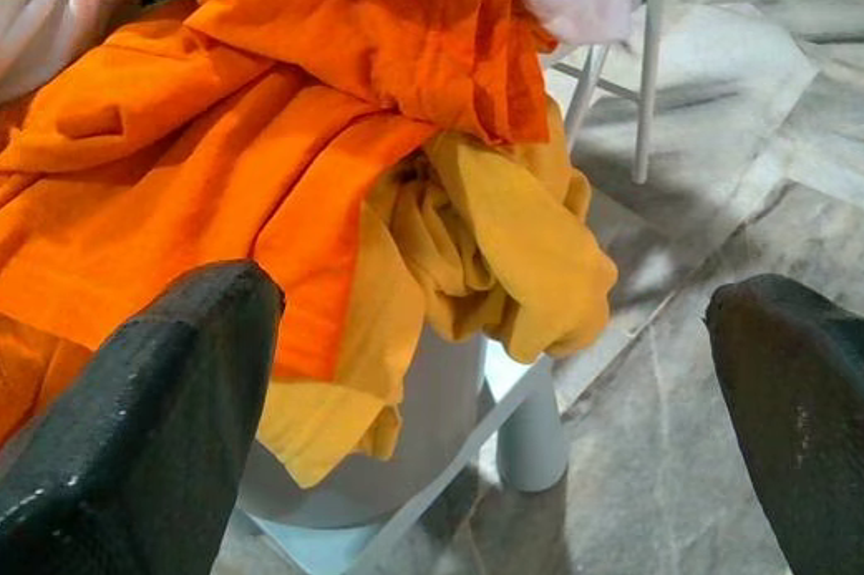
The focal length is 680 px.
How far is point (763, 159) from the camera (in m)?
1.18
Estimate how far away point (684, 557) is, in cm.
76.9
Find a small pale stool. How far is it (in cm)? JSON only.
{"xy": [468, 391], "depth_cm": 50.1}
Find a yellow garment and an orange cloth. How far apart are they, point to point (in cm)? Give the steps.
Yellow garment: pixel (476, 239), depth ≈ 25.9 cm
Orange cloth: pixel (232, 123), depth ≈ 24.6 cm
Gap in the image plane ≈ 9.9 cm
Depth gap = 25.9 − 24.6 = 1.3 cm
Straight-line distance = √(gap in the image plane² + depth gap²) = √(9.9² + 1.3²) = 10.0 cm
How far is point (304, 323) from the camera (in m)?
0.22
